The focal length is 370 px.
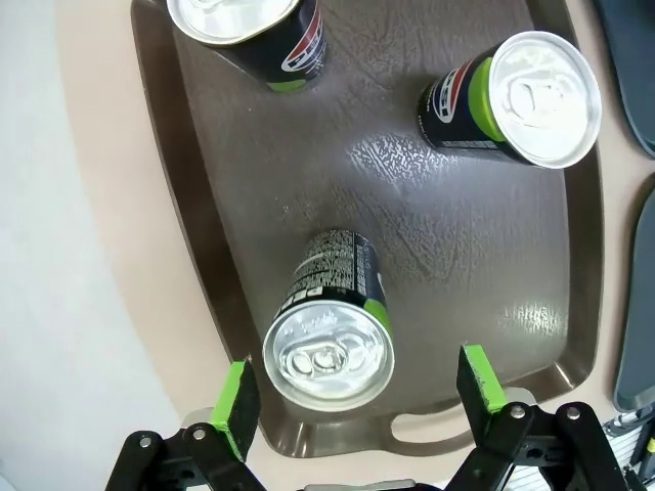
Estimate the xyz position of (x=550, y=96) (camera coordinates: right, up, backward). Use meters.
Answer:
(0.080, 0.056, -0.109)

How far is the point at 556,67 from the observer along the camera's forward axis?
0.346 feet

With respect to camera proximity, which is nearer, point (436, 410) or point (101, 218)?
point (101, 218)

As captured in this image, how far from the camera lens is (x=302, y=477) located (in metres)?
0.325

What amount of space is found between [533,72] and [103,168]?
0.277 metres

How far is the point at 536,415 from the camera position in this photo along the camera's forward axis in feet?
0.293

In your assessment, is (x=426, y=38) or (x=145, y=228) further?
(x=145, y=228)

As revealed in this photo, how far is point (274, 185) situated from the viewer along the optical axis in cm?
24.1

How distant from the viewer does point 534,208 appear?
0.778 feet

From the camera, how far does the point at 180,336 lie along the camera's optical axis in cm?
28.0

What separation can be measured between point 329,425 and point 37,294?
30.3cm

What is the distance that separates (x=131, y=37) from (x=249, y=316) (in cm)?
22.7

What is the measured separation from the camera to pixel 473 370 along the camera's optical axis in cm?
11.4

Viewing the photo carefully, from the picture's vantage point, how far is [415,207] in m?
0.241

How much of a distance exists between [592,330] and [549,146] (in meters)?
0.216

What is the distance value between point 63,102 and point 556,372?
471 mm

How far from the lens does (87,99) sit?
0.226 meters

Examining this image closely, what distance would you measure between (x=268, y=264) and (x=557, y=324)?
0.780 feet

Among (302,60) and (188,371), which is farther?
(188,371)

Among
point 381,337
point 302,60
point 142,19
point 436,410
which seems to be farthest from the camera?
point 436,410

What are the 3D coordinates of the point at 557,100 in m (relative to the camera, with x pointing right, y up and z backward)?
(0.084, 0.055, -0.109)

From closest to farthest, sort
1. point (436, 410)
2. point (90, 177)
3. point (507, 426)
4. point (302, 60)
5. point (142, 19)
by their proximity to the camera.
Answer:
point (507, 426), point (302, 60), point (142, 19), point (90, 177), point (436, 410)

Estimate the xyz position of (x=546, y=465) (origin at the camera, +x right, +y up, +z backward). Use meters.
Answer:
(0.061, -0.060, -0.079)
